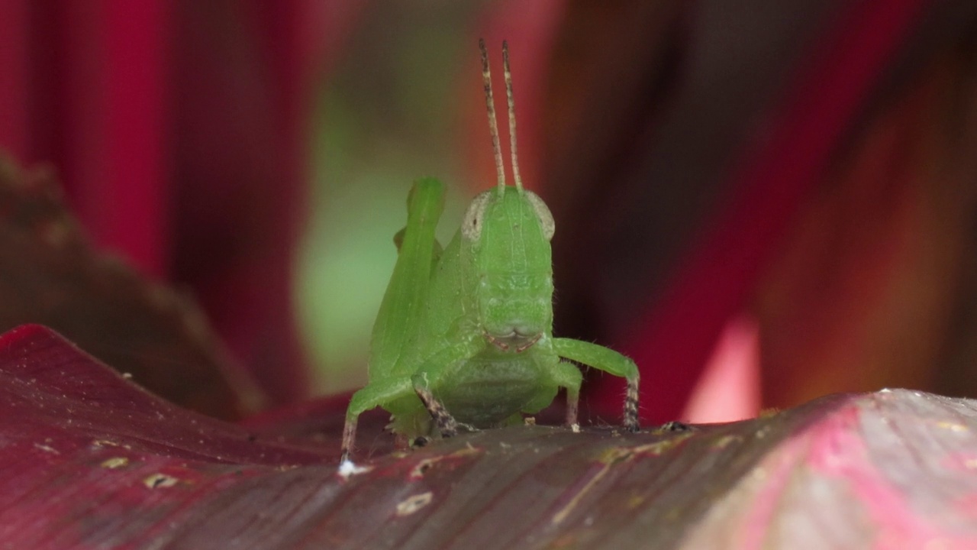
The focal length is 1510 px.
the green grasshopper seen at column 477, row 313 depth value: 5.7 cm
